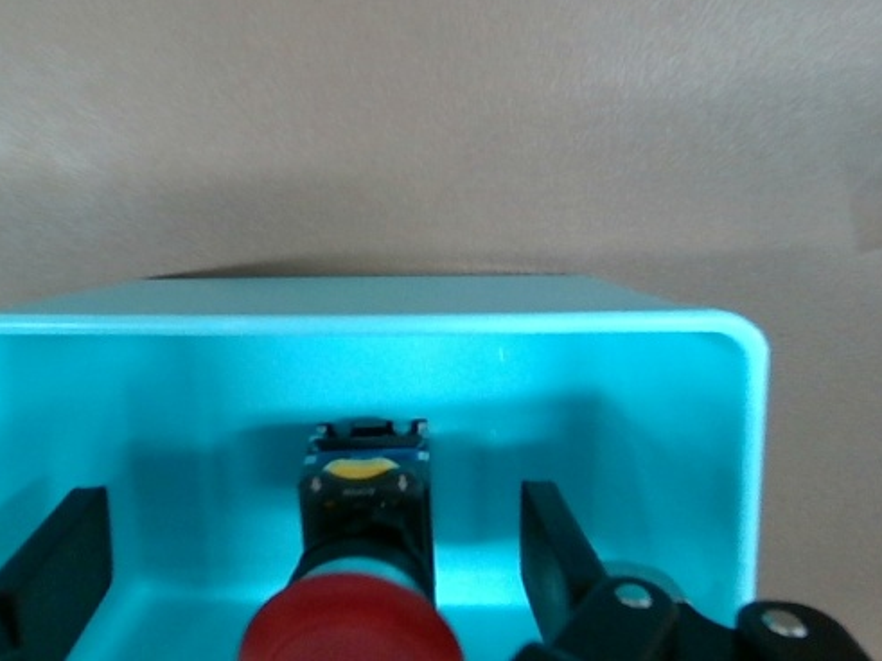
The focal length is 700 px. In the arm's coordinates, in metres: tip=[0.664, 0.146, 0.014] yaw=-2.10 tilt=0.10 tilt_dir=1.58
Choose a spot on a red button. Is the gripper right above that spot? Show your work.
Red button: pixel (349, 629)
Going straight down, the gripper lands at: (319, 500)
Offset right in the picture ≈ 0.013 m
Offset up in the picture ≈ 0.006 m, after correcting for the viewing angle (in raw pixels, the point is below the landing spot)
Picture right, in the arm's axes = (cos(yaw), sin(yaw)) = (cos(-2.10), sin(-2.10)) = (-0.505, -0.863)
Picture up, in the arm's axes = (-sin(yaw), cos(yaw)) = (0.863, -0.505)
Move = offset right × picture right + offset up × picture up = 0.013 × (-0.505, -0.863) + 0.006 × (0.863, -0.505) = (-0.001, -0.014) m
Goal = tip + move = (0.664, 0.146) + (-0.001, -0.014) = (0.663, 0.132) m
Distance to move = √((-0.001)² + (-0.014)²) = 0.014 m
Lined up (within 0.02 m)? 0.014 < 0.02, so yes
